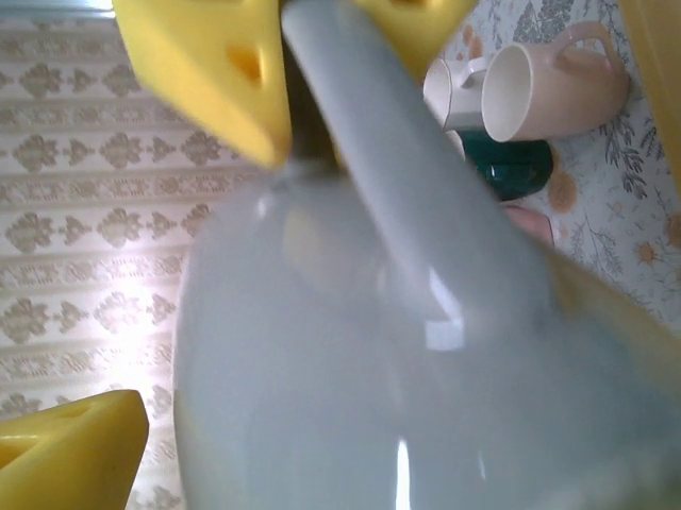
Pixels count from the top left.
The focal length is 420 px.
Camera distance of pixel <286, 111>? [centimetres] approximately 6.5 centimetres
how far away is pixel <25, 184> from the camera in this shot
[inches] approximately 26.8 inches
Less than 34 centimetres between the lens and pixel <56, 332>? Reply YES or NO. NO
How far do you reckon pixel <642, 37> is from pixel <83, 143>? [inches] approximately 31.1 inches
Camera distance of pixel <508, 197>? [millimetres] approximately 460 millimetres
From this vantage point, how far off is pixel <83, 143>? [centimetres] approximately 71.3 centimetres
